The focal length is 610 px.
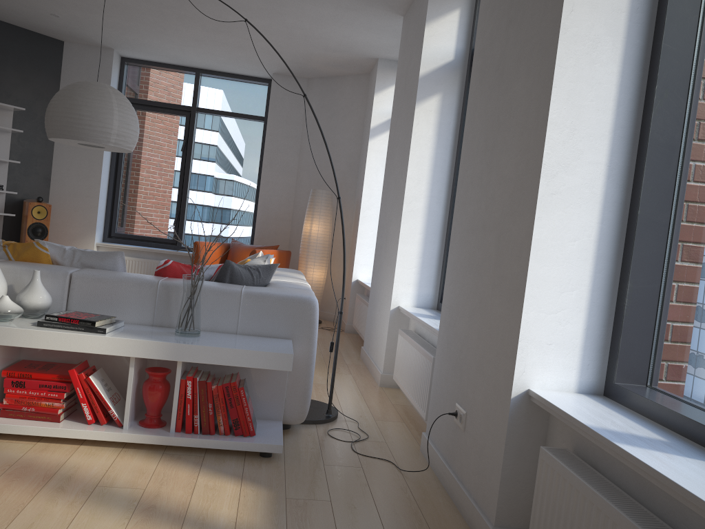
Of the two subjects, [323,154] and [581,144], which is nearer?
[581,144]

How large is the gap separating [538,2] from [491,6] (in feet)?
1.98

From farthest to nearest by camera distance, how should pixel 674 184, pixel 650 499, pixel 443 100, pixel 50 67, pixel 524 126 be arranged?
pixel 50 67
pixel 443 100
pixel 524 126
pixel 674 184
pixel 650 499

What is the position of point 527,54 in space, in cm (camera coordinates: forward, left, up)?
(234, -67, 80)

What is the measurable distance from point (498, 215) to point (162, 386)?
1673 mm

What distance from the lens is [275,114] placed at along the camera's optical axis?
7.81 metres

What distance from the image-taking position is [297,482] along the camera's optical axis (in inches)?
101

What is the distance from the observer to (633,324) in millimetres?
2117

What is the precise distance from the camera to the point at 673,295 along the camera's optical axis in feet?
6.73

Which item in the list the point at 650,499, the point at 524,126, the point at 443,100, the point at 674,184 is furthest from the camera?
the point at 443,100

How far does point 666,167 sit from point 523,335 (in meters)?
0.76

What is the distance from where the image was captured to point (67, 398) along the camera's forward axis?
9.20 feet

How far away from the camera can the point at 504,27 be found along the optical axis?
2.65 m

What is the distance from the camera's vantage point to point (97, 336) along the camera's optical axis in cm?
265

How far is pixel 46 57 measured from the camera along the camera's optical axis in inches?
288

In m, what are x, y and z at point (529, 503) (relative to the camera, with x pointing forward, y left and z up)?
(2.17, -0.63, -0.85)

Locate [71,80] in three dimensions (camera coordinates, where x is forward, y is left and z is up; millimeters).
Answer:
(7487, 3449, 2258)

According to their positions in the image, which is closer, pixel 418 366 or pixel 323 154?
pixel 418 366

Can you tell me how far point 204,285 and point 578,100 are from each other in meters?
1.94

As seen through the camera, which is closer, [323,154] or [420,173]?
[420,173]

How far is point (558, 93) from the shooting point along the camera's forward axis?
2.09 metres

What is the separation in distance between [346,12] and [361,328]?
2.89 m

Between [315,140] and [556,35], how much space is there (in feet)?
19.0
